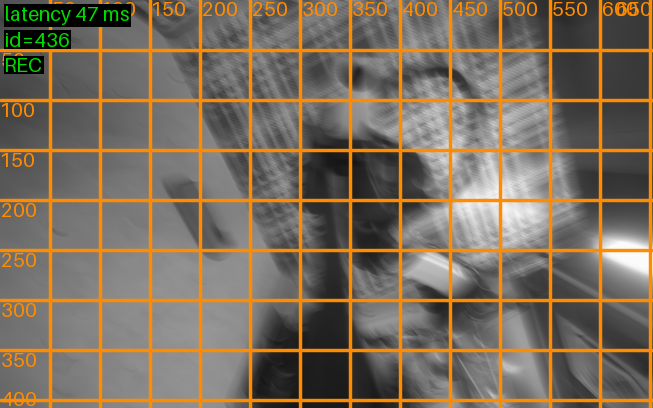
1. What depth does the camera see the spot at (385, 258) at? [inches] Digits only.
12.3
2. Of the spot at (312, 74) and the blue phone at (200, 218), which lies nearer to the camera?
blue phone at (200, 218)
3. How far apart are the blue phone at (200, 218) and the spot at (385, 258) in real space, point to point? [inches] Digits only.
13.6
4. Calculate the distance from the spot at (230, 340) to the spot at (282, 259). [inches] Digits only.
15.2
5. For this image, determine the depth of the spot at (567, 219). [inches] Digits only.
28.8
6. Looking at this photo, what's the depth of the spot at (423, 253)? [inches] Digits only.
14.5
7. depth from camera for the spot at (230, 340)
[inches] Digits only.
15.6
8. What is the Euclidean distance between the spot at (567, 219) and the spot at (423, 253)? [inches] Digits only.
27.7
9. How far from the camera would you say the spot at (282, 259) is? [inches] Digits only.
30.7
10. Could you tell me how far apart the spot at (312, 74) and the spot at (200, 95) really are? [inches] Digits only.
13.5
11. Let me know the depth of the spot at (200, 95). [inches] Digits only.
27.1
